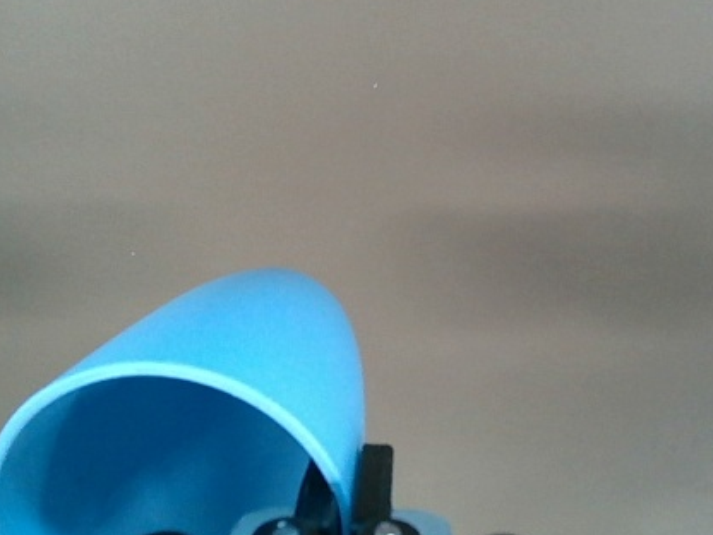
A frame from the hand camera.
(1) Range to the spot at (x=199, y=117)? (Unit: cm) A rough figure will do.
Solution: 42 cm
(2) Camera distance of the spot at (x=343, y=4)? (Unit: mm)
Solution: 389 mm
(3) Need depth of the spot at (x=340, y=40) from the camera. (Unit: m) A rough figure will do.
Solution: 0.40 m
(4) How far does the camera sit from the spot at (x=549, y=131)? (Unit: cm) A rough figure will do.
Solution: 41 cm
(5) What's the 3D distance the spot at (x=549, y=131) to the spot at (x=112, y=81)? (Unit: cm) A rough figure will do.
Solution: 28 cm
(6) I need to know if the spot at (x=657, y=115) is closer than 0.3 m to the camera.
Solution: nope
